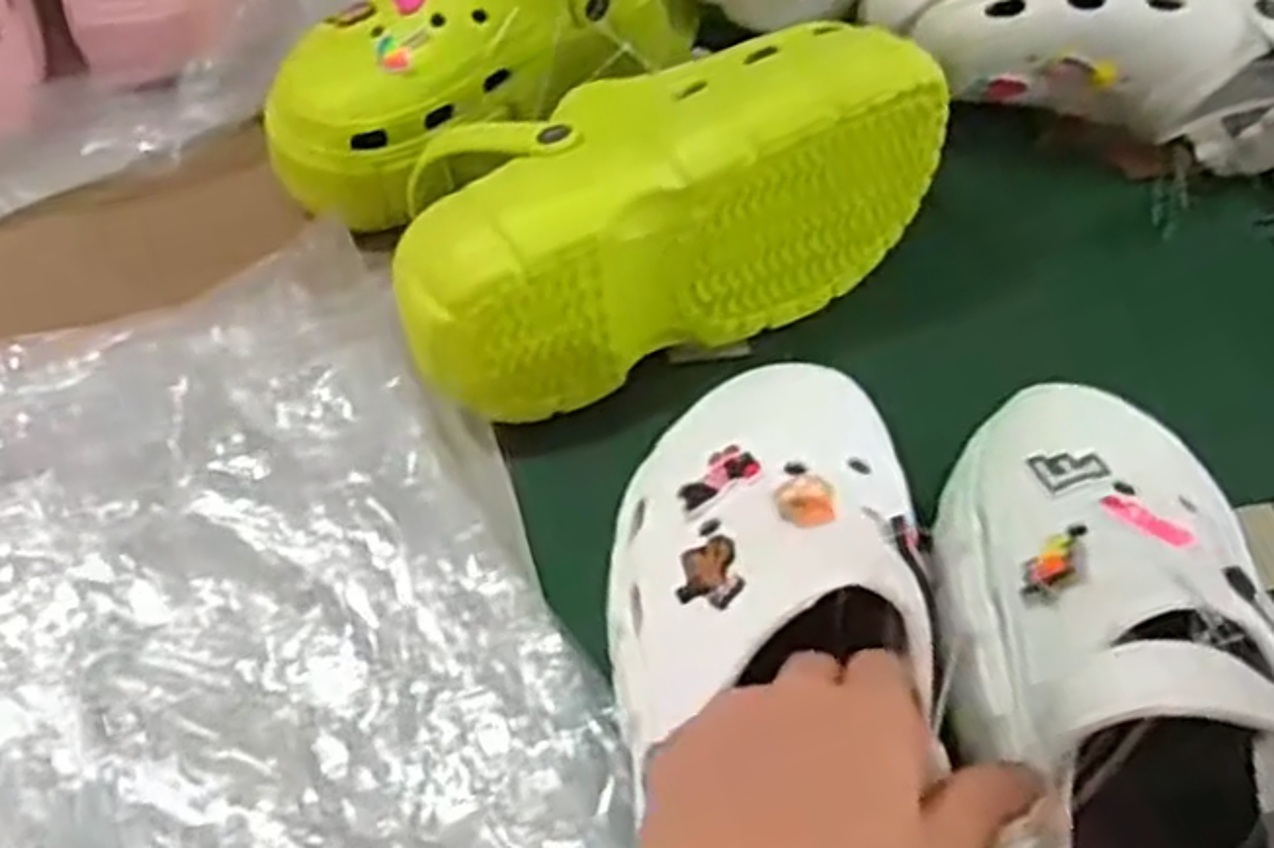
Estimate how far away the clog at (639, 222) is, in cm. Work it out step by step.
Edges: (394, 300), (951, 110)
Physical span ~ 25.9 cm
Apparent span = sqrt((951 - 394)**2 + (300 - 110)**2) = 589 px
Focal length ~ 1210 px
Depth = focal length * physical span / apparent span = 1210 * 25.9 / 589 = 53.2 cm
